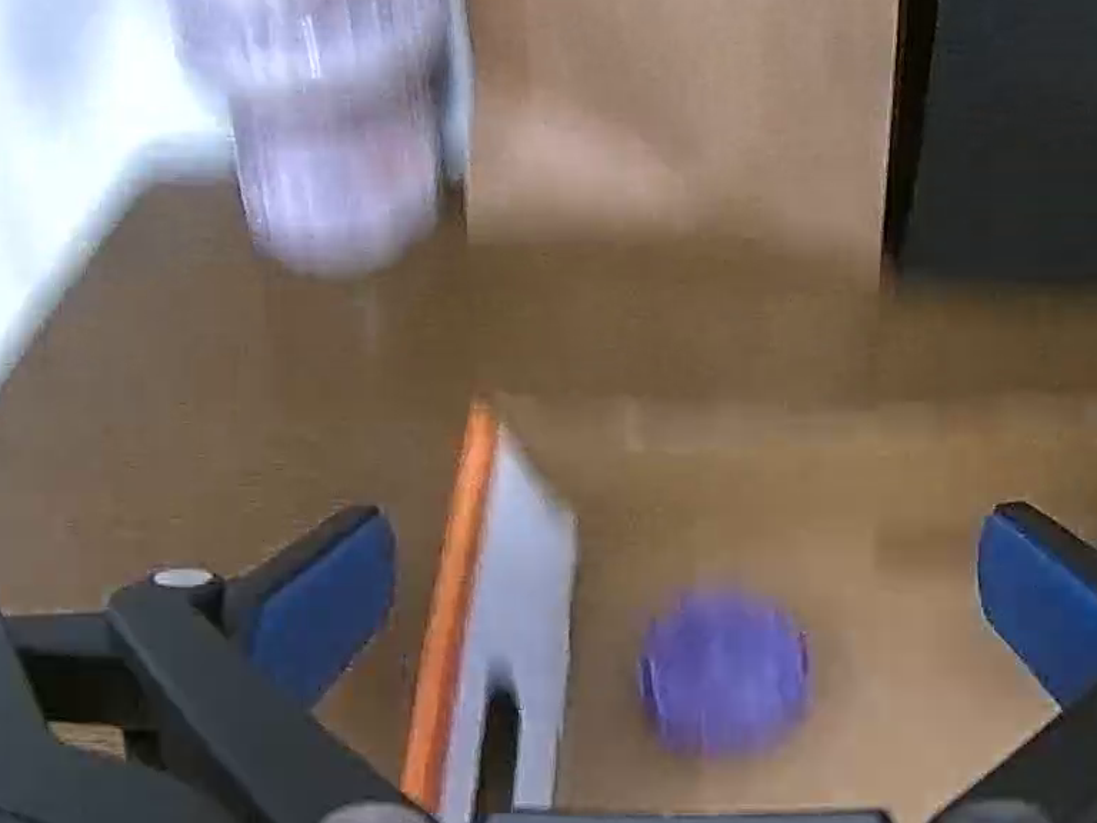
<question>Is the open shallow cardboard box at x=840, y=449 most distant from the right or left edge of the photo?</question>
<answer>left</answer>
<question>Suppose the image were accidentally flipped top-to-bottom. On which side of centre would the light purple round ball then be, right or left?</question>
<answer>right</answer>
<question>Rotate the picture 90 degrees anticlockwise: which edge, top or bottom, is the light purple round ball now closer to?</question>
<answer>top</answer>
